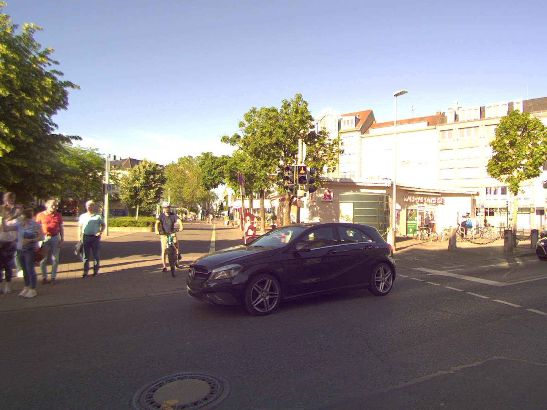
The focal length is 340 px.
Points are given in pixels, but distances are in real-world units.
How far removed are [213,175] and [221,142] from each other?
10.8 feet

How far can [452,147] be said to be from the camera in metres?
55.1

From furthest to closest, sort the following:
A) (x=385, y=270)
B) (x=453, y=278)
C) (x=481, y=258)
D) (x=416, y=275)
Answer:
(x=481, y=258) > (x=416, y=275) > (x=453, y=278) > (x=385, y=270)

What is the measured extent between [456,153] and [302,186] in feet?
178

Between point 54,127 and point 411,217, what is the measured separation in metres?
25.1

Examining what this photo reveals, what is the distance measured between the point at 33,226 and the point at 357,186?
67.4 ft

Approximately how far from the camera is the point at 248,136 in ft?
60.7

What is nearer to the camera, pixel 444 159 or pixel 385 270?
pixel 385 270

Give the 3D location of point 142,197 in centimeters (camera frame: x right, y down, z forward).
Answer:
(-1183, -61, 3071)

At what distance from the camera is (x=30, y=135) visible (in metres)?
10.1

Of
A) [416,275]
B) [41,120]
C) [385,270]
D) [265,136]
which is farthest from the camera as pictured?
[265,136]

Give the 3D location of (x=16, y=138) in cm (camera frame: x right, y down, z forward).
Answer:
(-680, -170, 912)

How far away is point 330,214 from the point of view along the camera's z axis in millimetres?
23667

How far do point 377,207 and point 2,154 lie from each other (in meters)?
15.8

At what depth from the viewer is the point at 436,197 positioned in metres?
29.2

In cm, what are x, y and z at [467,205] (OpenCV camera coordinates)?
(1759, 0, 3012)

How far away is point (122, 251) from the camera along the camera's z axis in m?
13.5

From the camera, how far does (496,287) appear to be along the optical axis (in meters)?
7.26

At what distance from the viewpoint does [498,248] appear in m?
16.9

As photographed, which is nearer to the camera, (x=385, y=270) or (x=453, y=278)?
(x=385, y=270)

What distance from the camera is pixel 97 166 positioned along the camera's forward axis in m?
56.6

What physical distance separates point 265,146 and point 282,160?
113 cm
